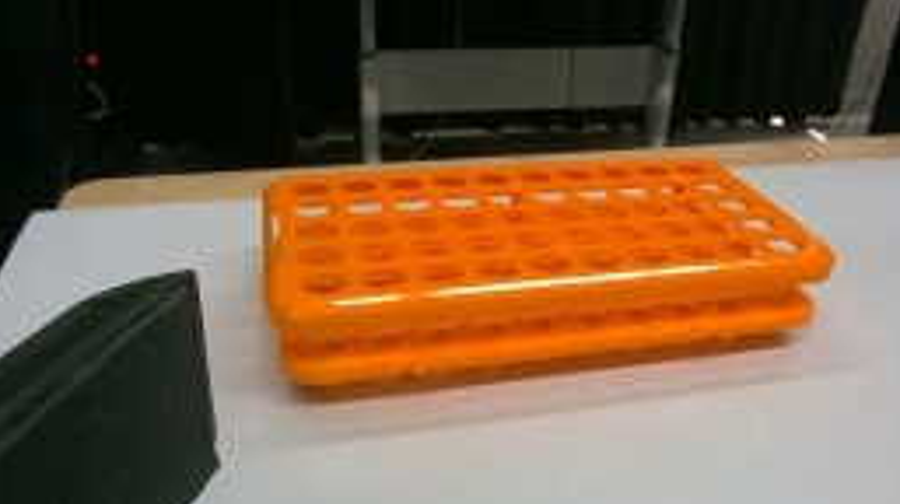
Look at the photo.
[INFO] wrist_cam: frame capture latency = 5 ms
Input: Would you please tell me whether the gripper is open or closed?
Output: I can't tell for certain, because only one dark finger-like part is visible at the left edge.
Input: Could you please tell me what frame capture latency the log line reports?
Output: The log line reports a frame capture latency of 5 ms.
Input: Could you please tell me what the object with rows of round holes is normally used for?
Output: Holding test tubes
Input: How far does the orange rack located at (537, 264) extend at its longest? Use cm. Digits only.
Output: 24.5
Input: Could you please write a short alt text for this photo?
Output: Orange test tube rack on a white tabletop
